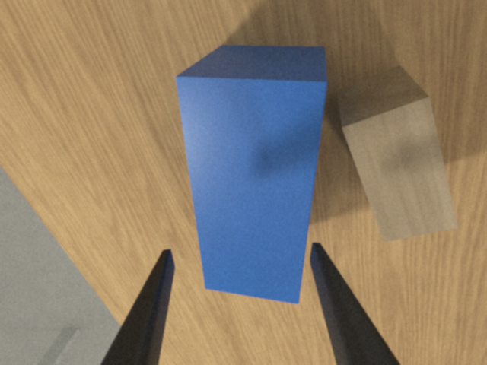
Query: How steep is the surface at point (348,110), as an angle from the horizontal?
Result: 90 deg
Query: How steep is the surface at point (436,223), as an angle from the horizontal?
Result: 0 deg
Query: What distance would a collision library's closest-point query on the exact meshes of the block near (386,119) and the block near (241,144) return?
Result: 0.9 cm
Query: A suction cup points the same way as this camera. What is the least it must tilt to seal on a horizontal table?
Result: 36 deg
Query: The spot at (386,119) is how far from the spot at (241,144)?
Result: 5.9 cm
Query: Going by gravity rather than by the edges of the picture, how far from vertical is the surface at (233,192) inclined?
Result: 90 deg
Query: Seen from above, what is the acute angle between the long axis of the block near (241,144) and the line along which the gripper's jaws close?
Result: 90 deg
